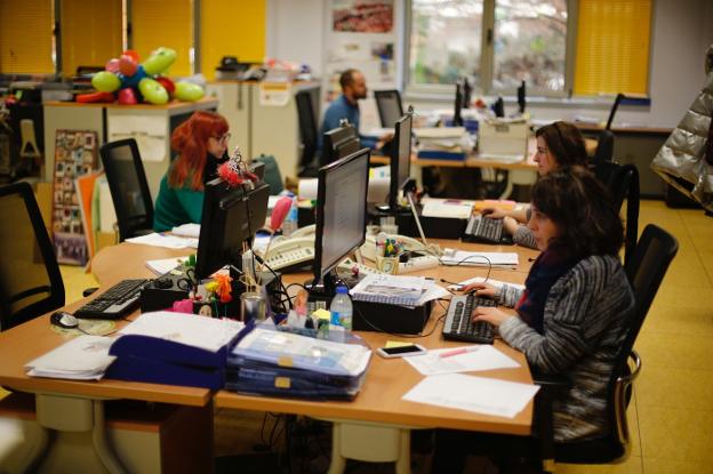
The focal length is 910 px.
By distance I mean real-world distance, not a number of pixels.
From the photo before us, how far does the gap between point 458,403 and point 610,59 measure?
8399 mm

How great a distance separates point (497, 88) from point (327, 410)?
27.8 feet

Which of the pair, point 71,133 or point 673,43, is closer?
point 71,133

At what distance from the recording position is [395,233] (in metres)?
4.11

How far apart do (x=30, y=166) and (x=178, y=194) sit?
464cm

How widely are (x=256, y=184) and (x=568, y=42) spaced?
25.2 ft

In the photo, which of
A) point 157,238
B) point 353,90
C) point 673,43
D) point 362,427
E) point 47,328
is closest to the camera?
point 362,427

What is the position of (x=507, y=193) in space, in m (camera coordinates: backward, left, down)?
(-6.96, -1.15, -0.33)

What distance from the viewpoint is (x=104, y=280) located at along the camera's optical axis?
3480mm

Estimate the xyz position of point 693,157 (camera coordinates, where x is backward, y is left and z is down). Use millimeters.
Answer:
(-5488, -2020, -480)

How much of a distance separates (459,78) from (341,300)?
25.7ft

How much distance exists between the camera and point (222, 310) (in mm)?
2814

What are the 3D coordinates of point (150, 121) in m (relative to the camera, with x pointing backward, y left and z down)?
(-6.25, 1.41, -0.79)

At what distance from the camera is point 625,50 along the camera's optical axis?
32.6 ft

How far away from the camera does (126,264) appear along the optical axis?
3.73 metres

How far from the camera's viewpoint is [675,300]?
19.6 ft

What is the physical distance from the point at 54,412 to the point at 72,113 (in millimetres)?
4247

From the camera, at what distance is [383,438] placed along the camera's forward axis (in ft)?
7.52

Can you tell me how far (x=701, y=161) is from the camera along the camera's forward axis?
17.9 feet

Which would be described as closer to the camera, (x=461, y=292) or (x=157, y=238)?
(x=461, y=292)

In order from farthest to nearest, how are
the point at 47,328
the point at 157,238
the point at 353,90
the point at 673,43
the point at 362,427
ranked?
the point at 673,43 → the point at 353,90 → the point at 157,238 → the point at 47,328 → the point at 362,427

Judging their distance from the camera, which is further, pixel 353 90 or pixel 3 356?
pixel 353 90

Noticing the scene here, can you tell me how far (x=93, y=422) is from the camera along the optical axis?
2443mm
